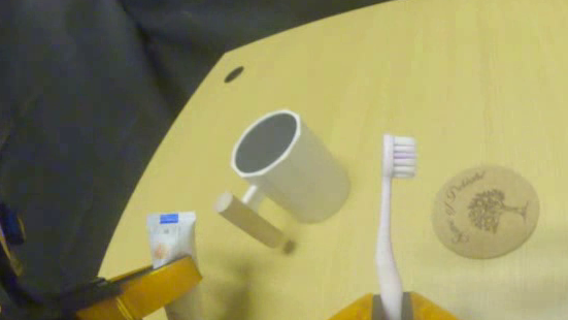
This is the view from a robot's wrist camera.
Let me know the depth of the spot at pixel column 284, row 247.
a) 0.45 m
b) 0.30 m
c) 0.20 m
b
What's the depth to the spot at pixel column 367, row 191?
a) 0.29 m
b) 0.16 m
a
How far into the scene is the spot at pixel column 425, row 33, counting from the camera?
a) 0.58 m
b) 0.41 m
c) 0.81 m
d) 0.29 m
b
